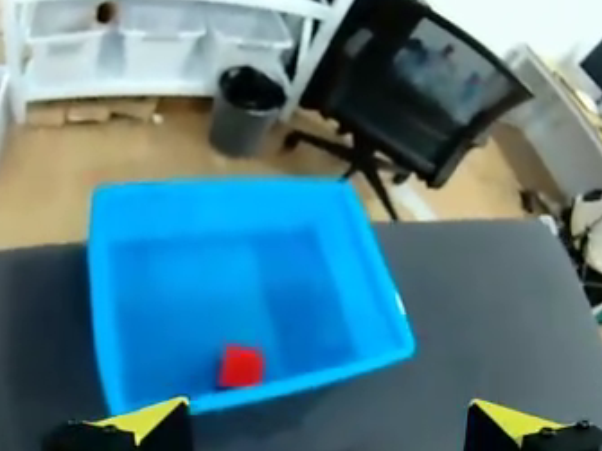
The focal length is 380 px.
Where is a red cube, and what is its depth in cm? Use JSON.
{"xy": [243, 367], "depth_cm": 26.9}
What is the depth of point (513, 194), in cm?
220.7
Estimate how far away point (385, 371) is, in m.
0.357
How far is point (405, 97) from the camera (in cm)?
102.2
